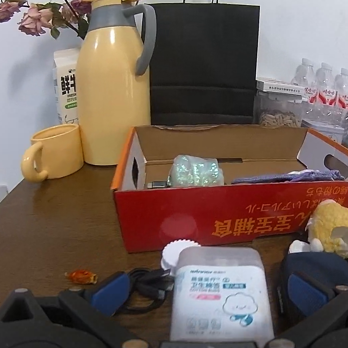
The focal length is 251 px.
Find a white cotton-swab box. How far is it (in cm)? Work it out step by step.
Location: (221, 289)
Edge pixels: (173, 295), (268, 297)
Apparent size = sqrt((268 - 173)^2 + (297 - 295)^2) = 95 px
Physical size: about 6.2 cm
Depth = focal length * physical size / apparent size = 251 * 6.2 / 95 = 16.4 cm
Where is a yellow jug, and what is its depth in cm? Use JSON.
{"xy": [114, 99], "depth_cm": 36.4}
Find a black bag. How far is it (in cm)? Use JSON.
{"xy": [205, 62], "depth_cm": 47.2}
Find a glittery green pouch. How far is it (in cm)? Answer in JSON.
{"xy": [196, 170], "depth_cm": 28.0}
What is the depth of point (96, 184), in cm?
36.4
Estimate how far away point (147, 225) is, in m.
0.223
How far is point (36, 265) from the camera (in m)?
0.213
